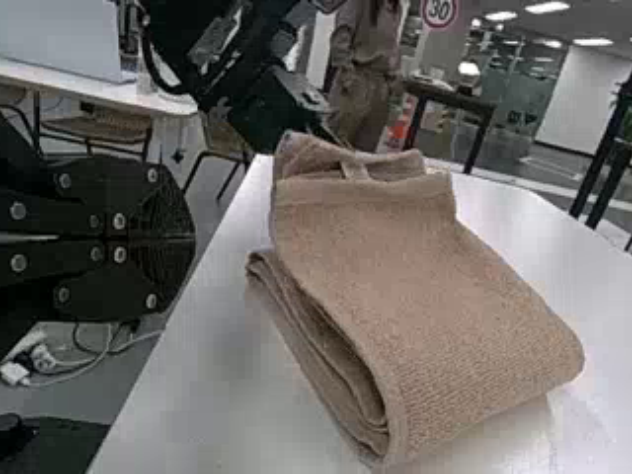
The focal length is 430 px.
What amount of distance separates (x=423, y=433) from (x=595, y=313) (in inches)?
12.94

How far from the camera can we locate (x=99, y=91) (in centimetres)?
123.3

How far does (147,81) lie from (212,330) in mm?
1172

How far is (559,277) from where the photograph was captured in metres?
0.506

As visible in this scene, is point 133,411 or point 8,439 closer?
point 133,411

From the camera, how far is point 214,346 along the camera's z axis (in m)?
0.282

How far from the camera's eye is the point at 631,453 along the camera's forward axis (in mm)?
261

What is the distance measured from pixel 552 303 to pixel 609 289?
0.405 ft

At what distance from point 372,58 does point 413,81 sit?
0.240 metres

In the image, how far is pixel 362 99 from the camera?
6.988ft

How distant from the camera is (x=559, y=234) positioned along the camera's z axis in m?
0.665

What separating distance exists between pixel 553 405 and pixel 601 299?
0.240 m

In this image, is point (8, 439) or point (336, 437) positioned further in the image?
point (8, 439)

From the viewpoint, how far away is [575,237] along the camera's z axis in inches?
26.13

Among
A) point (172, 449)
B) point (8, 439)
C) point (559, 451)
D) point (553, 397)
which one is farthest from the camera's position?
point (8, 439)

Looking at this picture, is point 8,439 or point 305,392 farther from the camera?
point 8,439

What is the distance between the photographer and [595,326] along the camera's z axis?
40.6 centimetres

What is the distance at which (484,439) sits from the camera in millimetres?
249

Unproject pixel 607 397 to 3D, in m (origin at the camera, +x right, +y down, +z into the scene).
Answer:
(0.219, 0.121, 0.309)

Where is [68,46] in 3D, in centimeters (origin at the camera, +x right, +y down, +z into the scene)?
(-74.2, -57.3, 131.5)

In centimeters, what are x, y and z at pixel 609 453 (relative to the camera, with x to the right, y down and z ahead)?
(18.5, 13.6, 25.8)

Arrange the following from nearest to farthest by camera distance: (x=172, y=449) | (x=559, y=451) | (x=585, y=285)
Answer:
(x=172, y=449)
(x=559, y=451)
(x=585, y=285)

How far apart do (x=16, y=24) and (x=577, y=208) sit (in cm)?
230.1
